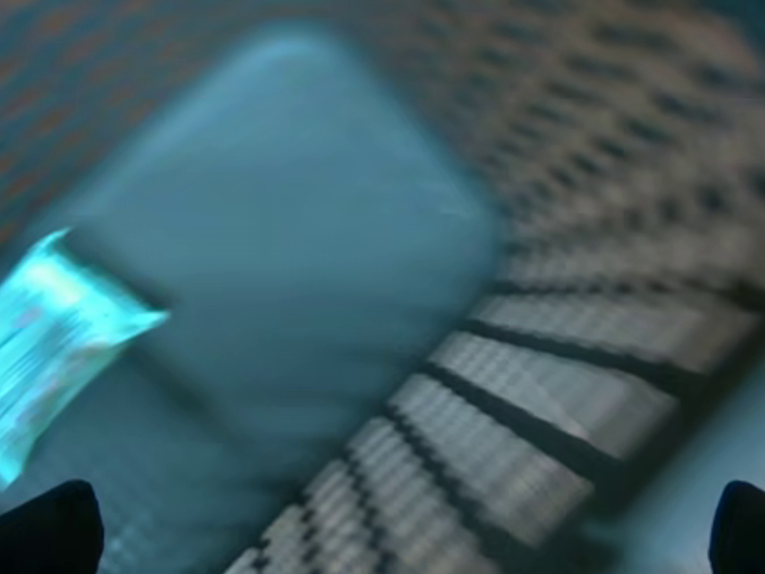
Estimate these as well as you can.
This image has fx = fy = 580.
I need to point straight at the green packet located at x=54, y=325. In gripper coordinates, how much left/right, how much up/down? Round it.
left 20 cm, down 8 cm
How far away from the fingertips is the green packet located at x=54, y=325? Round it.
around 31 cm
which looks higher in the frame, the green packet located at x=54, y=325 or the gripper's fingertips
the green packet located at x=54, y=325
